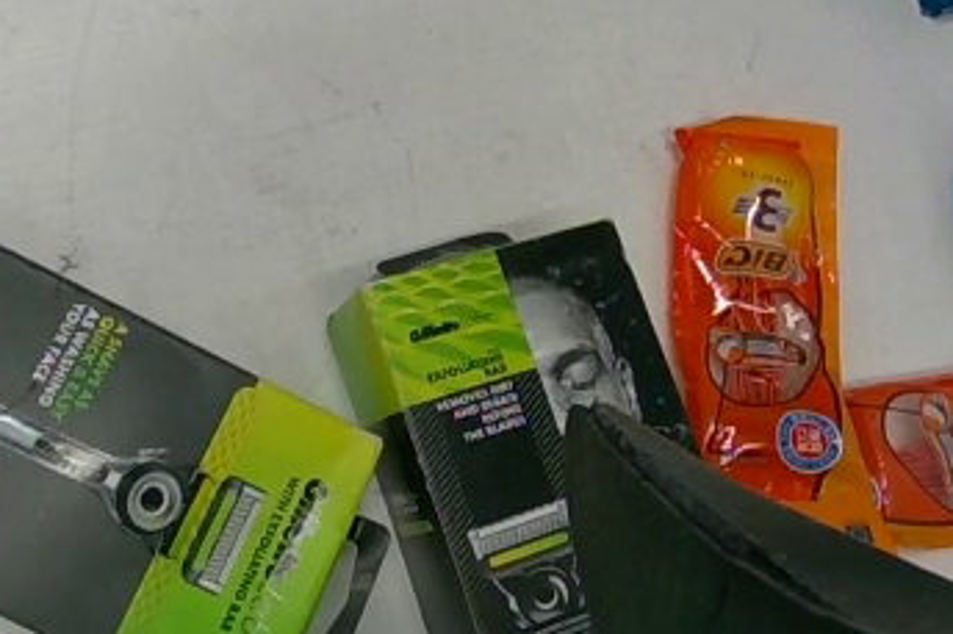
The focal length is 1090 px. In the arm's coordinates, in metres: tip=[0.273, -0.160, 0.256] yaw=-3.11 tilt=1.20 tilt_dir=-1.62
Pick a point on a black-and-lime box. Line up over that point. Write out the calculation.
Black-and-lime box: at (170, 510)
Where the gripper would land: (166, 534)
Offset right in the picture ≈ 0.001 m
Offset up in the picture ≈ 0.007 m
Picture right, in the arm's axes = (cos(yaw), sin(yaw)) = (cos(-3.11), sin(-3.11)) = (-1.000, -0.032)
Picture up, in the arm's axes = (-sin(yaw), cos(yaw)) = (0.032, -1.000)
Move = offset right · picture right + offset up · picture up = 0.001 · (-1.000, -0.032) + 0.007 · (0.032, -1.000) = (-0.001, -0.007) m
Goal = tip + move = (0.273, -0.160) + (-0.001, -0.007) = (0.272, -0.167) m
Length of the move = √((-0.001)² + (-0.007)²) = 0.007 m
Lined up before moving (within 0.02 m)? 0.007 < 0.02, so yes
